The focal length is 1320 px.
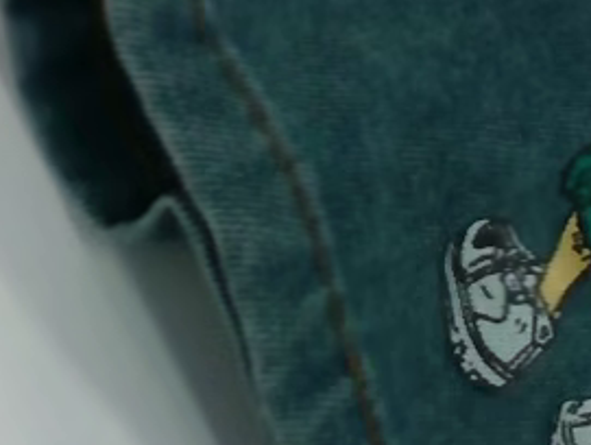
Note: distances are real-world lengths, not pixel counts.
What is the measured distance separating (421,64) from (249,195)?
0.040 m

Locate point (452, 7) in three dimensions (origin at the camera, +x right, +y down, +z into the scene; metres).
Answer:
(0.026, -0.036, 0.223)

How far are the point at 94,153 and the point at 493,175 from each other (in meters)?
0.066

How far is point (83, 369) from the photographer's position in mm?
186

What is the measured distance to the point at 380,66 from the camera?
0.212 metres

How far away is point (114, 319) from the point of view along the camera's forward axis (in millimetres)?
190

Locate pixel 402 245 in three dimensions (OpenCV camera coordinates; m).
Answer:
(0.017, 0.004, 0.207)

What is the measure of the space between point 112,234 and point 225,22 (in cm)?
3.6

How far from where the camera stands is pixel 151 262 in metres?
0.195

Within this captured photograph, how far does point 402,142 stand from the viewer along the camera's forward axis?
210 mm

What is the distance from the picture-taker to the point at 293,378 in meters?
0.195

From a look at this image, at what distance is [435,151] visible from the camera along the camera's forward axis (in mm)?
213

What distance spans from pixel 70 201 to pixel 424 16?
6.7 cm

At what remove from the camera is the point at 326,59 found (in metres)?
0.207

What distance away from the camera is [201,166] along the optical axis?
194mm

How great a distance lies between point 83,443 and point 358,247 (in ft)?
0.166

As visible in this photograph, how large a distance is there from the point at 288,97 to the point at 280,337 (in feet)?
0.120

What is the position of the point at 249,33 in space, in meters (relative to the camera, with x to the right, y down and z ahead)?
(-0.007, -0.028, 0.202)
